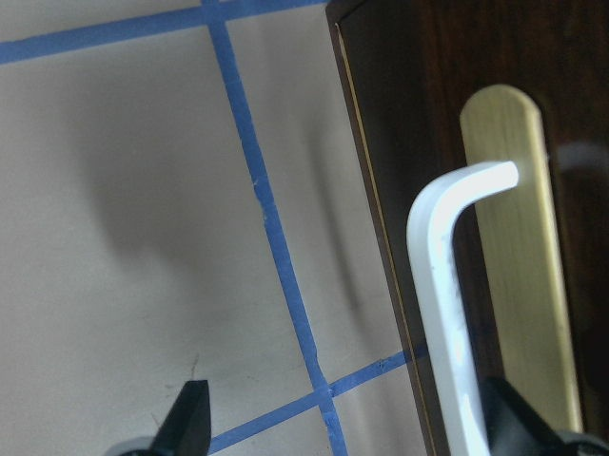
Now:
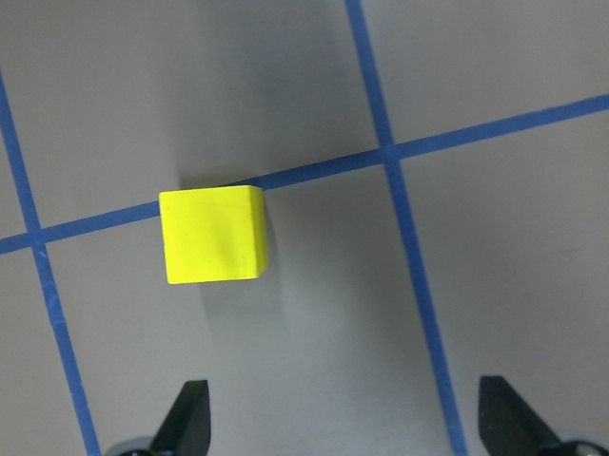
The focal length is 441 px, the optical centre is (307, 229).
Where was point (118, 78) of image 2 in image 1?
out of view
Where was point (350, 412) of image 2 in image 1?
out of view
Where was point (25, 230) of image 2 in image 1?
out of view
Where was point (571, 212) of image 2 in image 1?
out of view
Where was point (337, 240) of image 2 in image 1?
out of view
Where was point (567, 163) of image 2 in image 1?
out of view
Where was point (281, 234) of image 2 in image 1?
out of view
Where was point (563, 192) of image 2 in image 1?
out of view
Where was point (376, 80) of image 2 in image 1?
out of view
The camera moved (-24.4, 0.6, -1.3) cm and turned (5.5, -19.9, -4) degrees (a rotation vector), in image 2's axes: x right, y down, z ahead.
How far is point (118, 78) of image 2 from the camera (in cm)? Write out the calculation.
Match in image 1: out of view, so can't triangulate
Estimated depth ≈ 28.1 cm
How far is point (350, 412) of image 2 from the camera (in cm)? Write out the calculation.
Match in image 1: out of view, so can't triangulate
Estimated depth ≈ 28.5 cm
